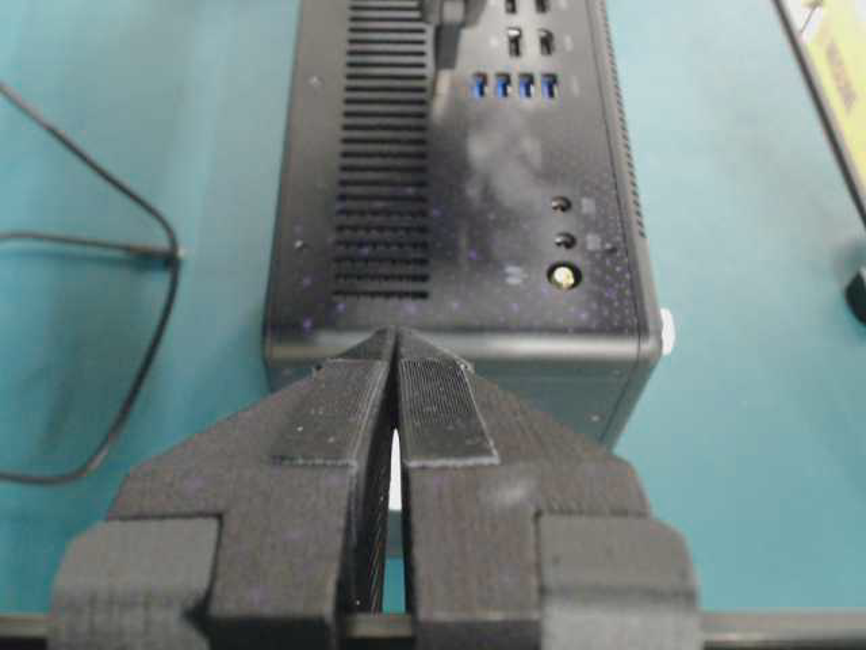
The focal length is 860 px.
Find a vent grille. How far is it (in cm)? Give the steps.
Pixel: (380, 220)
Edge pixels: (341, 150), (426, 150)
Size in pixels = 426 - 341 = 85 px
Actual size ≈ 3.1 cm
Depth = focal length × actual size / size in pixels = 860 × 3.1 / 85 = 31.4 cm
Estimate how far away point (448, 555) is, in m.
0.08
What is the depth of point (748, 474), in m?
0.49
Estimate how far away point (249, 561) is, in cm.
7.7
